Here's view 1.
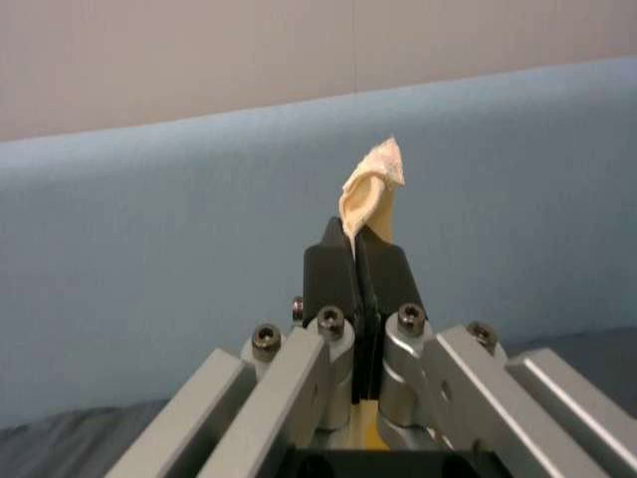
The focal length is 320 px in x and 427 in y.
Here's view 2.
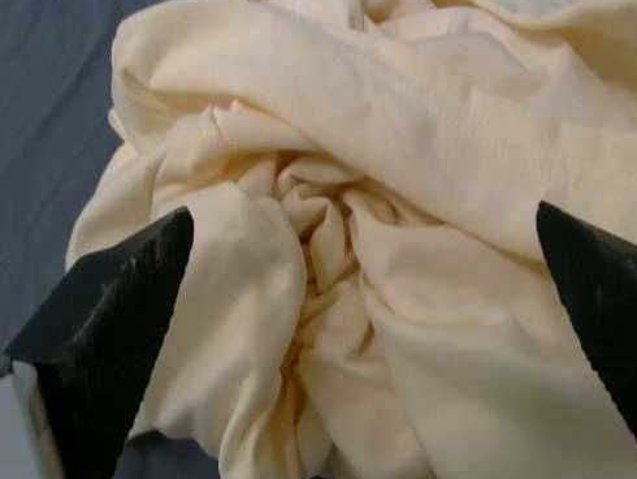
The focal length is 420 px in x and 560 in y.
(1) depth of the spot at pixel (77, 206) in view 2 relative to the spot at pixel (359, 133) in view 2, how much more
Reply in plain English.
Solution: Estimated 16.4 centimeters.
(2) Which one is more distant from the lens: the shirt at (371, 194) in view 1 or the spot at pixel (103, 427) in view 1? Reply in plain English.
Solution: The spot at pixel (103, 427) in view 1 is the more distant one.
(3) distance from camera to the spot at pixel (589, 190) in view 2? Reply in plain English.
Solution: I'd estimate 14.3 centimeters.
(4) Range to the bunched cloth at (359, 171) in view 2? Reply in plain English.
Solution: Around 16.2 centimeters.
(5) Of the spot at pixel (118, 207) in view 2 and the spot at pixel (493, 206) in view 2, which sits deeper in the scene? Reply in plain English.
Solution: the spot at pixel (118, 207) in view 2
